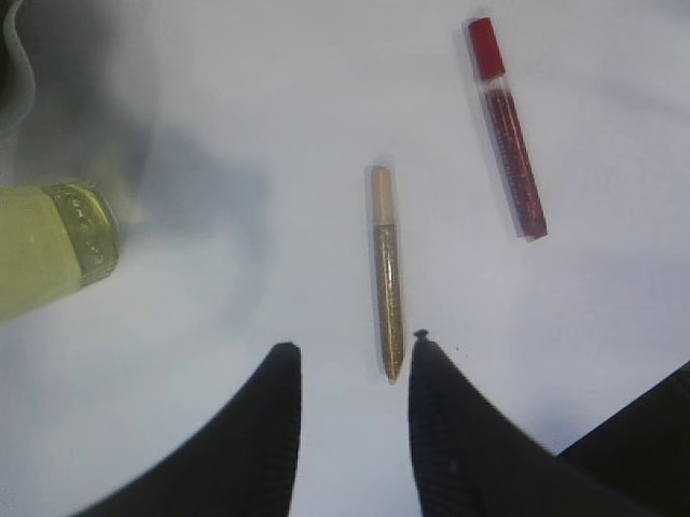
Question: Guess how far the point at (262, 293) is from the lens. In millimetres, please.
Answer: 326 millimetres

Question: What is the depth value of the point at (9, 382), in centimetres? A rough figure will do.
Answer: 33 centimetres

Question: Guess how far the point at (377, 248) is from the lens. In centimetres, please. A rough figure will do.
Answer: 32 centimetres

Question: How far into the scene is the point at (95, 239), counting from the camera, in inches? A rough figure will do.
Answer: 12 inches

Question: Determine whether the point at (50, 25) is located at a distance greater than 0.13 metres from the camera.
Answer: yes

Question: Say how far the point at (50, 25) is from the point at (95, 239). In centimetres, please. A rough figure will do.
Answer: 13 centimetres

